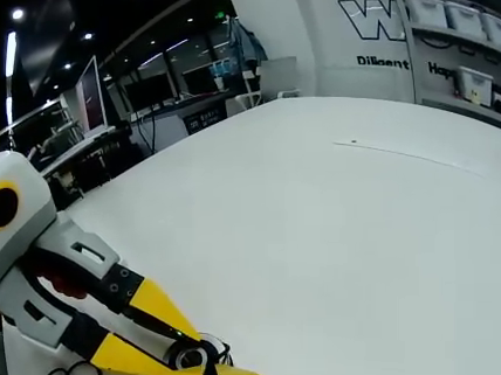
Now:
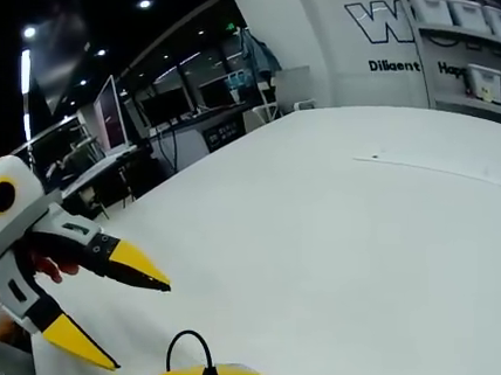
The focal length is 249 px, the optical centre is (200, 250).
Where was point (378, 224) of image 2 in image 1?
[355, 203]
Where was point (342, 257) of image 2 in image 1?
[316, 233]
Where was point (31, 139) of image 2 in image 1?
[12, 123]
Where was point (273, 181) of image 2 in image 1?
[249, 161]
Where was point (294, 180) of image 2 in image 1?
[271, 161]
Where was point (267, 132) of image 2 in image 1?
[250, 118]
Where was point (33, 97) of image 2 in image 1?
[16, 80]
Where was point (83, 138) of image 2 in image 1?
[64, 122]
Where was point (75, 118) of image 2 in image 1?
[57, 102]
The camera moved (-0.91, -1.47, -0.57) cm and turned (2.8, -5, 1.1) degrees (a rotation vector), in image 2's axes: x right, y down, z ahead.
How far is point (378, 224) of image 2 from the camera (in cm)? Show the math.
Same point in image 1: (355, 203)
Lens distortion: too large to triangulate
Estimated depth ~ 21.7 cm
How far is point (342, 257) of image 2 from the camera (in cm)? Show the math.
Same point in image 1: (316, 233)
Lens distortion: too large to triangulate
Estimated depth ~ 20.8 cm
